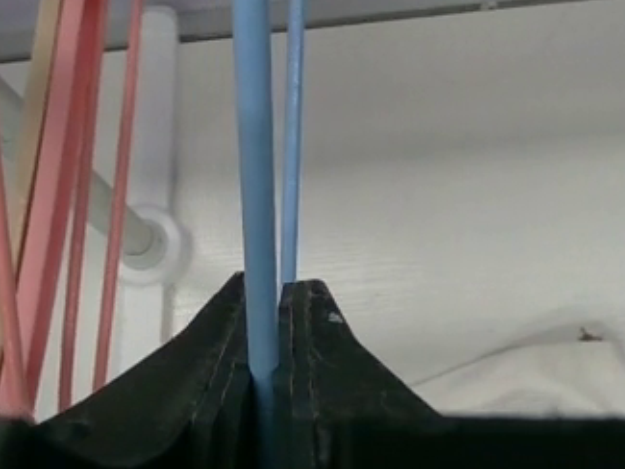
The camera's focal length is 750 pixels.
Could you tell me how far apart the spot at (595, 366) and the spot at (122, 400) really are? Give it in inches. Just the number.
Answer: 19
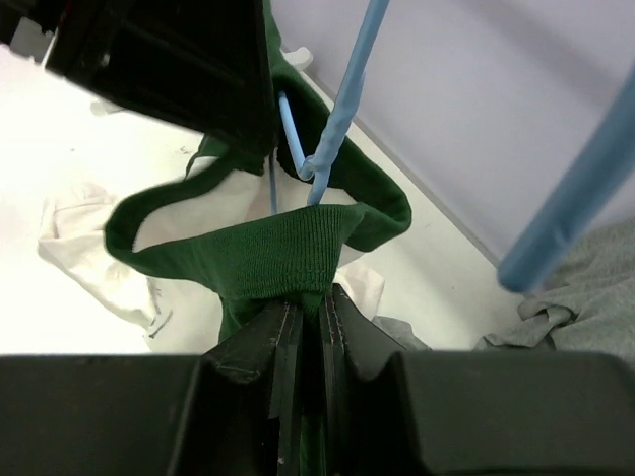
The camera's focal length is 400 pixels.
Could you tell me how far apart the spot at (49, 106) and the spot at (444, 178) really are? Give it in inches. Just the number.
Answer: 23
